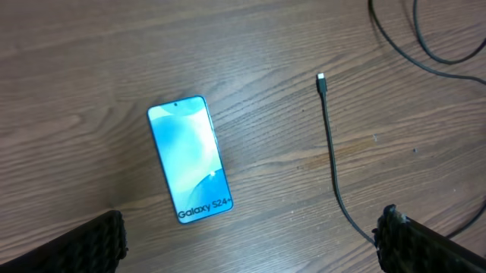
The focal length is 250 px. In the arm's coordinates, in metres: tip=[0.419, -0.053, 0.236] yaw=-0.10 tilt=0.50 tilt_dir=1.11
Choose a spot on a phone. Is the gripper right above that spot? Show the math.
Phone: pixel (179, 118)
Where the gripper would land: (208, 164)
Gap right in the picture ≈ -0.038 m
Gap up in the picture ≈ 0.058 m
Picture right, in the arm's axes = (cos(yaw), sin(yaw)) = (cos(-0.10), sin(-0.10)) = (0.995, -0.100)
Picture up, in the arm's axes = (-sin(yaw), cos(yaw)) = (0.100, 0.995)
Move = gap right × picture right + gap up × picture up = -0.038 × (0.995, -0.100) + 0.058 × (0.100, 0.995) = (-0.032, 0.062) m
Target = tip + move = (0.419, -0.053) + (-0.032, 0.062) = (0.387, 0.009) m
Distance to move = √((-0.032)² + 0.062²) = 0.070 m
Lined up (within 0.02 m)? 0.070 ≥ 0.02, so no
